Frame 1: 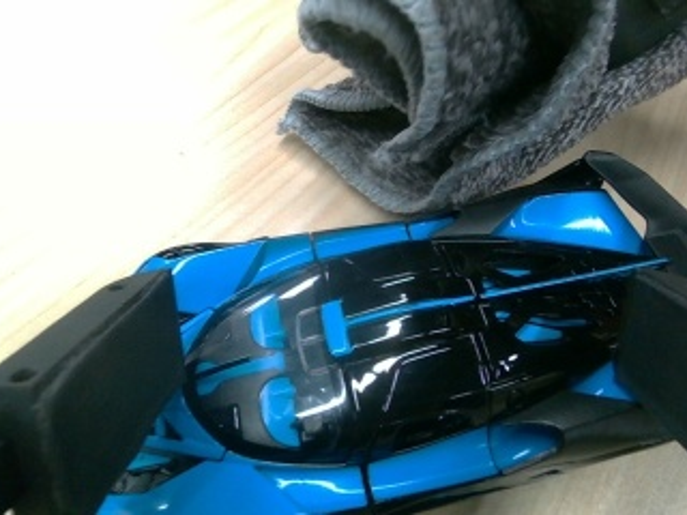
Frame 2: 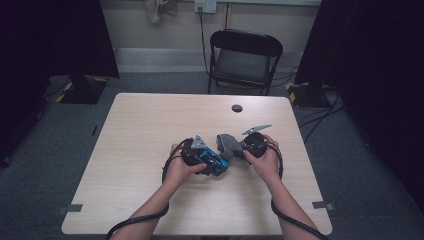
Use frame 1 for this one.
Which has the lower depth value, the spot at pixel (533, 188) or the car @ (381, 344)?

The nearer one is the car @ (381, 344).

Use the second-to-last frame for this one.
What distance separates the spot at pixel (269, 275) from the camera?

That's 11.2 centimeters.

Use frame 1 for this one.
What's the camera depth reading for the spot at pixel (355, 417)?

Close to 9.0 centimeters.

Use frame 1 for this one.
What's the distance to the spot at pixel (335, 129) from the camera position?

Close to 15.7 centimeters.

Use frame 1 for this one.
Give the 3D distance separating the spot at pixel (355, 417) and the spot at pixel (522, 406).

About 3.4 centimeters apart.

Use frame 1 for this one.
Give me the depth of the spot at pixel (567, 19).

Somewhere near 10.9 centimeters.

